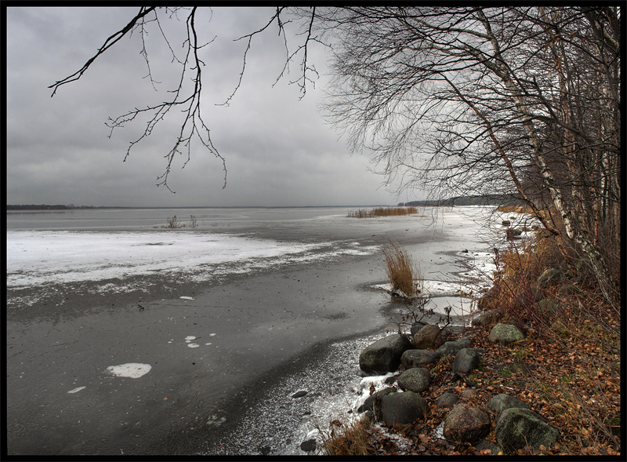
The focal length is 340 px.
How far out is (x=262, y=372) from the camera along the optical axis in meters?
4.49

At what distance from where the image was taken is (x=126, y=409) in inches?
144

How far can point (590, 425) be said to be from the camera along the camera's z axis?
2.67m

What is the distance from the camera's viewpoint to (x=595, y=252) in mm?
5133

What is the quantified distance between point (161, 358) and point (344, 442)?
3.13m

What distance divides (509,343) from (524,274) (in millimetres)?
1517

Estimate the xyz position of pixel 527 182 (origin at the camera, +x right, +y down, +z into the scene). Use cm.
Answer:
(379, -86, 600)

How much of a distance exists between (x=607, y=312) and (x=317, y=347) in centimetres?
401

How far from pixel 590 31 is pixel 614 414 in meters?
3.90

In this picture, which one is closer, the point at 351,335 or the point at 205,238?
the point at 351,335

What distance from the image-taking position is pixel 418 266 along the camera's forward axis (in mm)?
10773

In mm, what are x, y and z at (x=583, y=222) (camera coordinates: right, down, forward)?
(4649, -148, 5824)

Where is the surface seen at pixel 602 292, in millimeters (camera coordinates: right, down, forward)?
(4336, 918, 5078)

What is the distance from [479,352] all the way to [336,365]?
6.06ft

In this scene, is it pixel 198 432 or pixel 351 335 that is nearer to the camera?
pixel 198 432

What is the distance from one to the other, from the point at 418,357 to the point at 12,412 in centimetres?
463

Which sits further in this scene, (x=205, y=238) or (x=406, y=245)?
(x=205, y=238)

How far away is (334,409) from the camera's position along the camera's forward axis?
361 centimetres

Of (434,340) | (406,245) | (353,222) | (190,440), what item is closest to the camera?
(190,440)

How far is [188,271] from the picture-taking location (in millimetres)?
10484

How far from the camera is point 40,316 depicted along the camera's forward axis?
6.46 meters

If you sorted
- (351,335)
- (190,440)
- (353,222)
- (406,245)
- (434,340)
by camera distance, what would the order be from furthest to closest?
(353,222), (406,245), (351,335), (434,340), (190,440)

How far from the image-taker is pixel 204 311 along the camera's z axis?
6.84 meters
